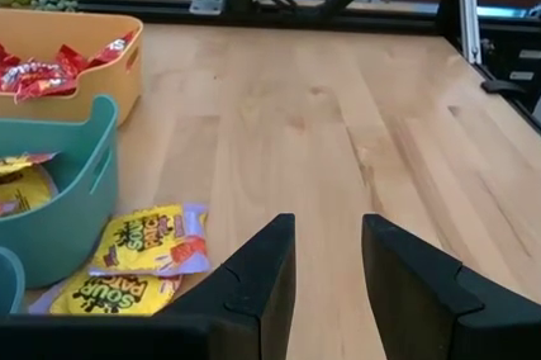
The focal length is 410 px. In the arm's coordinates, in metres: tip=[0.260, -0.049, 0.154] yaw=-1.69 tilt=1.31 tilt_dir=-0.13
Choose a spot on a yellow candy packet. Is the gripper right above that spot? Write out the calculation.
Yellow candy packet: pixel (119, 294)
Spot straight below the gripper: below the image
Offset right in the image ≈ -0.115 m
Offset up in the image ≈ 0.084 m
Image right, in the arm's axes = (cos(yaw), sin(yaw)) = (cos(-1.69), sin(-1.69)) = (-0.119, -0.993)
Image up, in the arm's axes = (-sin(yaw), cos(yaw)) = (0.993, -0.119)
Move = offset right × image right + offset up × image up = -0.115 × (-0.119, -0.993) + 0.084 × (0.993, -0.119) = (0.097, 0.104) m
Target = tip + move = (0.260, -0.049) + (0.097, 0.104) = (0.357, 0.055) m
Distance to move = √(0.097² + 0.104²) = 0.142 m
Lined up (within 0.02 m)? 0.142 ≥ 0.02, so no
